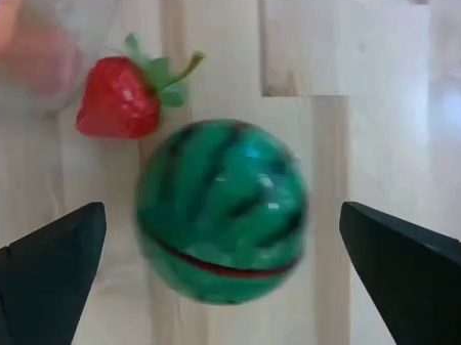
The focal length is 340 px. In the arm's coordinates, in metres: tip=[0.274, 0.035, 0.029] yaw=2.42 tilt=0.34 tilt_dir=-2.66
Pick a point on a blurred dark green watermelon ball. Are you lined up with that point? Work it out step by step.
Blurred dark green watermelon ball: at (218, 211)
Spot straight below the gripper: (233, 215)
Offset right in the picture ≈ -0.006 m
Offset up in the picture ≈ 0.003 m
Picture right, in the arm's axes = (cos(yaw), sin(yaw)) = (cos(2.42), sin(2.42)) = (-0.751, 0.661)
Picture up, in the arm's axes = (-sin(yaw), cos(yaw)) = (-0.661, -0.751)
Move = offset right · picture right + offset up · picture up = -0.006 · (-0.751, 0.661) + 0.003 · (-0.661, -0.751) = (0.003, -0.006) m
Goal = tip + move = (0.274, 0.035) + (0.003, -0.006) = (0.277, 0.029) m
Distance to move = √(0.003² + (-0.006)²) = 0.007 m
Lined up (within 0.02 m)? 0.007 < 0.02, so yes
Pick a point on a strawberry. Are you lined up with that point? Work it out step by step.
Strawberry: at (121, 97)
Spot straight below the gripper: (233, 215)
Offset right in the picture ≈ -0.037 m
Offset up in the picture ≈ 0.039 m
Picture right, in the arm's axes = (cos(yaw), sin(yaw)) = (cos(2.42), sin(2.42)) = (-0.751, 0.661)
Picture up, in the arm's axes = (-sin(yaw), cos(yaw)) = (-0.661, -0.751)
Move = offset right · picture right + offset up · picture up = -0.037 · (-0.751, 0.661) + 0.039 · (-0.661, -0.751) = (0.002, -0.054) m
Goal = tip + move = (0.274, 0.035) + (0.002, -0.054) = (0.276, -0.019) m
Distance to move = √(0.002² + (-0.054)²) = 0.054 m
Lined up (within 0.02 m)? 0.054 ≥ 0.02, so no
